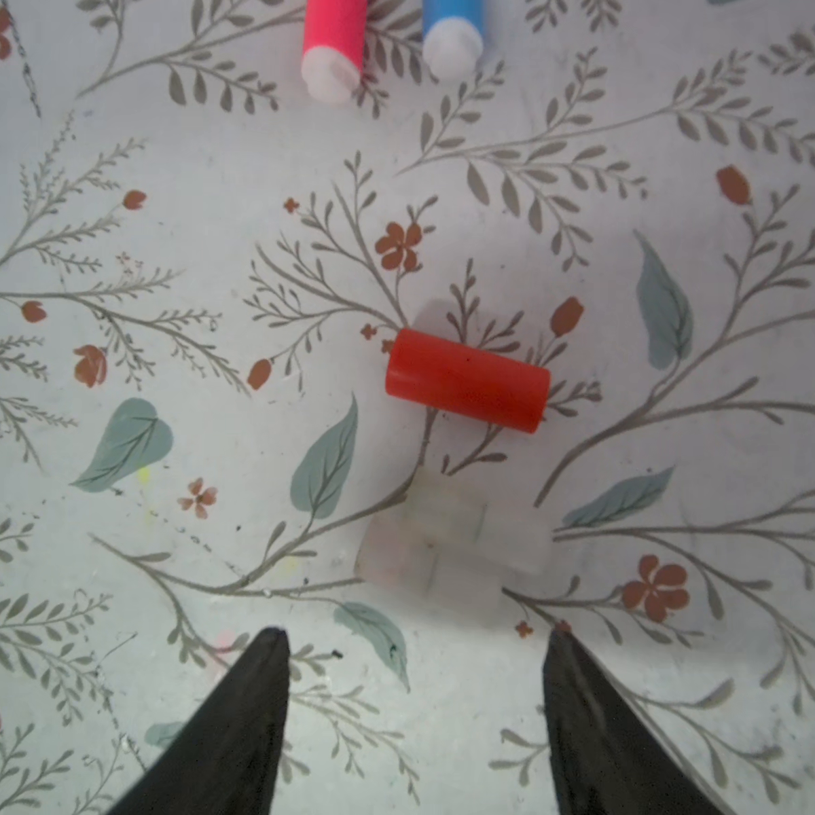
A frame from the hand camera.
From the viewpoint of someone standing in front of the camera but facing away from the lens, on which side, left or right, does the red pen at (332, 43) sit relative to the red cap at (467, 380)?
left
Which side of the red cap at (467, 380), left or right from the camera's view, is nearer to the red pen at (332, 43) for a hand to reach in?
left
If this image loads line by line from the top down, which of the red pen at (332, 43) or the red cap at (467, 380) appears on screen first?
the red pen
